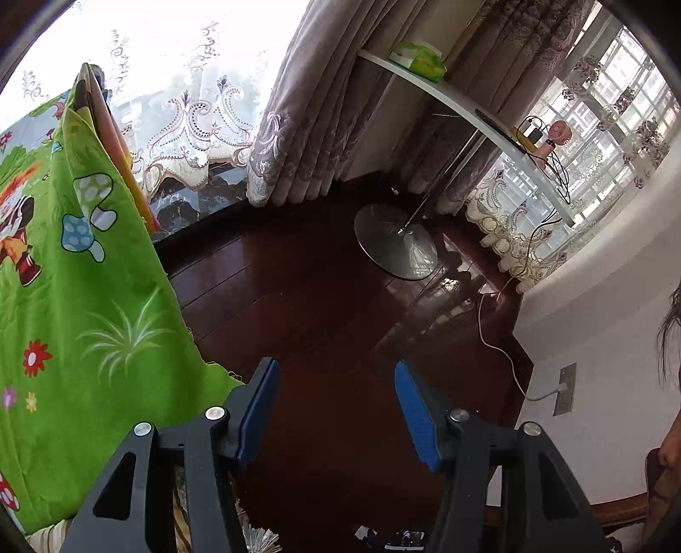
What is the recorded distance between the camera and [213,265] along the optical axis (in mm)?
739

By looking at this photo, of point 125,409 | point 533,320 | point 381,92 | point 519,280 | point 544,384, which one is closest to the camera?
point 125,409

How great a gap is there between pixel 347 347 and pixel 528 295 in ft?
3.684

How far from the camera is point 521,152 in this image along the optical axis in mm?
469

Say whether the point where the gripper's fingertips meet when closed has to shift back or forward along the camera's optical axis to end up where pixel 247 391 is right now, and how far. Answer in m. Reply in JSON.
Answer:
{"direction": "back", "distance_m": 0.042}

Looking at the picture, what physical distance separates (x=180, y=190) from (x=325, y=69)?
0.597 metres

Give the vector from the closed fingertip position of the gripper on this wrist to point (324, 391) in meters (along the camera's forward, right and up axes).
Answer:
(0.555, -0.031, -0.234)

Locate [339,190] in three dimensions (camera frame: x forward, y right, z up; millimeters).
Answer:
(1123, 15, 469)

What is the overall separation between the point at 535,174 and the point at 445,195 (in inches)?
32.13

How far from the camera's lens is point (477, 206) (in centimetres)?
120.9

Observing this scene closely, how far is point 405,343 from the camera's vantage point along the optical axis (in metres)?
0.851

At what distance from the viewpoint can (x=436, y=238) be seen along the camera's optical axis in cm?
120.5

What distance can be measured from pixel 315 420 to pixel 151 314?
60.7cm

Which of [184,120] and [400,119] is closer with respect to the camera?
[184,120]

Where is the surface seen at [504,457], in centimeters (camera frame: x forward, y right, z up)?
(5.8, 5.4, -5.2)

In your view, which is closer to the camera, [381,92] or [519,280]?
[381,92]

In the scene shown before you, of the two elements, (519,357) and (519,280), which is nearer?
(519,357)

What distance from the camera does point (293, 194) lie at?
0.883 m

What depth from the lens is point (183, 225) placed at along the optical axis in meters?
0.688

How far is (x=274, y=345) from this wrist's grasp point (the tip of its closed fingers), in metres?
0.602

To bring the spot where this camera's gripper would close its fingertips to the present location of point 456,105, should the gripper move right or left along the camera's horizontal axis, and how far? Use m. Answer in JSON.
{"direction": "right", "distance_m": 0.277}

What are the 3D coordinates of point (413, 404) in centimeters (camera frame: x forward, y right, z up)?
(9.1, 3.0, -4.2)

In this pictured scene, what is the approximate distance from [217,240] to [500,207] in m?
1.316

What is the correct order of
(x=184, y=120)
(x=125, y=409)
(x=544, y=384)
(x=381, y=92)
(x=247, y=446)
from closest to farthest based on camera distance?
(x=247, y=446) < (x=125, y=409) < (x=184, y=120) < (x=381, y=92) < (x=544, y=384)

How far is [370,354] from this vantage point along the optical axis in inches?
31.00

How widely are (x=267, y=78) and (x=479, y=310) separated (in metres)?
1.231

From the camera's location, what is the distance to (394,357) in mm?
812
